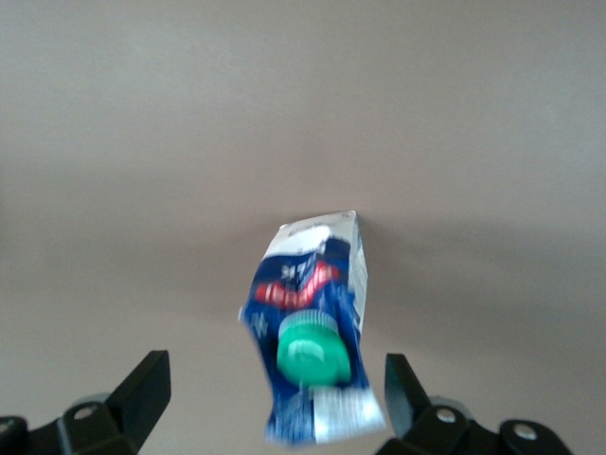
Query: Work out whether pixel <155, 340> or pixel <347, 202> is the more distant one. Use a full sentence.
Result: Out of pixel <155, 340> and pixel <347, 202>, the one further from the camera is pixel <155, 340>.
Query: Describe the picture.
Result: A crumpled blue and white carton with a green cap and a red mark lies on a plain pale surface, between two black gripper fingers.
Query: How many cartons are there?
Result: There is one carton.
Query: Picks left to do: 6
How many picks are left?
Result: 6 picks
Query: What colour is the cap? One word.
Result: Green
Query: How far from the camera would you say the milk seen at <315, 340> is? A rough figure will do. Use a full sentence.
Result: Looking through the camera, the milk seen at <315, 340> is about 16 cm away.
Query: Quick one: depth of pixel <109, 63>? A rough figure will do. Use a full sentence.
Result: Along the camera's viewing axis, pixel <109, 63> is 34 cm out.
